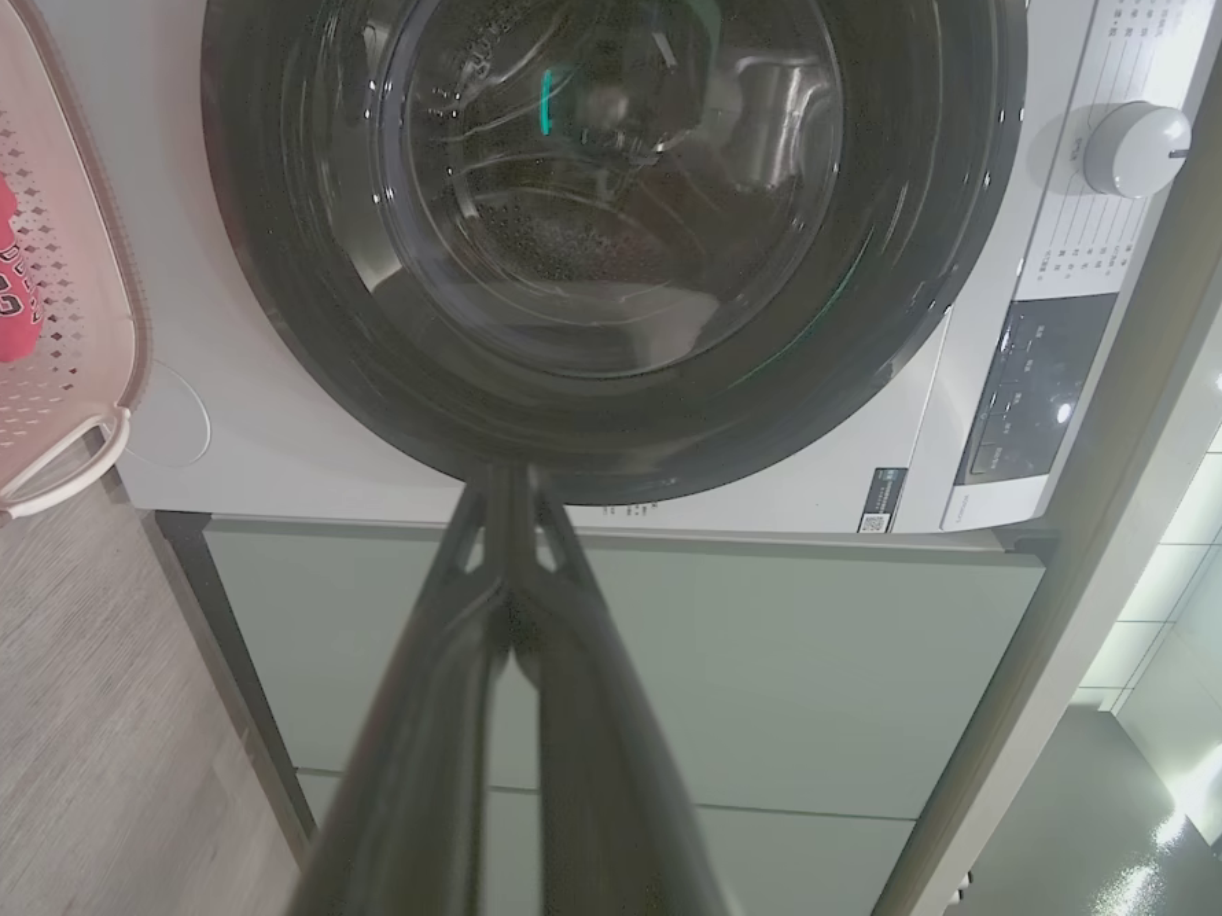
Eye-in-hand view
1. Estimate depth: the white dial. Answer in metres. Roughly is fine. Use a full sentence.
Relative to the camera, the white dial sits at a depth of 0.40 m.
2. How wide does the hand have to open to take the white dial, in metres? Roughly is fine. Use a full sentence.
The true width of the white dial is 0.06 m.
3. Distance between the basket and the door please
Answer in metres. Roughly is fine. Use a full sentence.
The direct distance between the basket and the door works out to 0.41 m.
